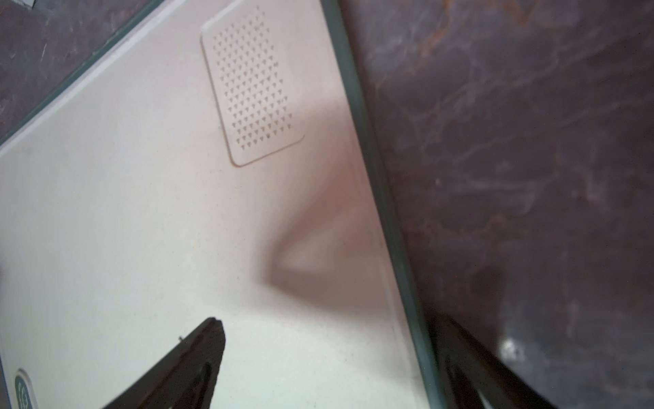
What distance is pixel (x=350, y=229) from the camera at? [millimeters] No need to be exact. Say it as you would aloud.
Answer:
One hundred six millimetres.
What depth does the camera see pixel (x=337, y=109) at? [millimeters] No need to be exact. Say it as you would aloud.
Answer:
One hundred one millimetres.
What's the depth to pixel (x=284, y=138)? [millimeters] No need to be exact. Say it as you would aloud.
Answer:
One hundred ten millimetres.
Estimate the camera's range to pixel (x=454, y=304). [millimeters] No need to be exact. Say it as you would aloud.
Answer:
Ninety-five millimetres.
For this image, determine the depth of pixel (x=374, y=43). [millimeters] No need to be exact. Say it as you would aloud.
Answer:
Ninety-six millimetres.
Give the depth of pixel (x=338, y=62) relative to the camera. [millimeters] No need to be exact. Say it as you would aloud.
Answer:
One hundred millimetres.
What's the distance to pixel (x=287, y=51) from the camera position? [millimeters] No need to be exact. Say it as you would aloud.
Answer:
One hundred seven millimetres.
If you stretched a string from pixel (x=454, y=304) straight to pixel (x=350, y=229), how long would it be? [millimeters] No need to be exact. Say it as you would aloud.
Answer:
Fifty-one millimetres.
